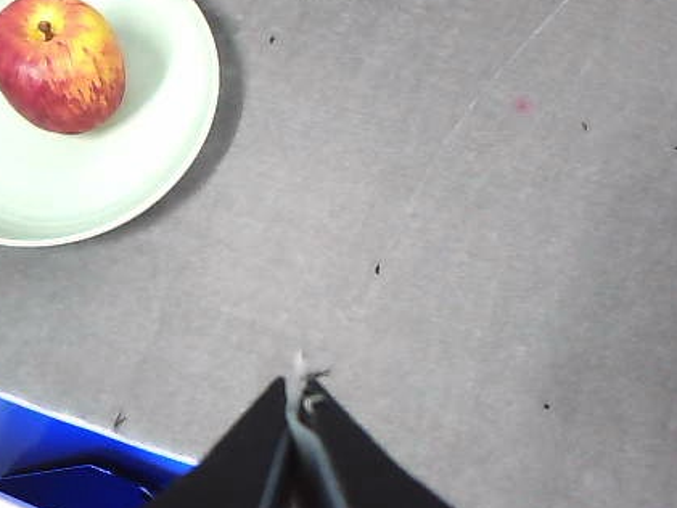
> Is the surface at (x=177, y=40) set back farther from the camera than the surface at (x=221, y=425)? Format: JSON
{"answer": true}
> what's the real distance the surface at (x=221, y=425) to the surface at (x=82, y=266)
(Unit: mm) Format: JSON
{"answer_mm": 122}
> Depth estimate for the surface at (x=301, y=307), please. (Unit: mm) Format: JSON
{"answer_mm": 399}
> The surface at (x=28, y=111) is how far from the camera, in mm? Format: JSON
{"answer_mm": 393}
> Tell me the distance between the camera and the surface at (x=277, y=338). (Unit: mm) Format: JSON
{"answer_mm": 394}
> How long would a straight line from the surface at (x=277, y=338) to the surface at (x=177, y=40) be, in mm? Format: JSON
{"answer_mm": 196}
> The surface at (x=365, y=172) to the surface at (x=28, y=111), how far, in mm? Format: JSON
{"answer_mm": 192}
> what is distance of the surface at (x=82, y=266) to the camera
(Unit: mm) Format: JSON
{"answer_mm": 408}
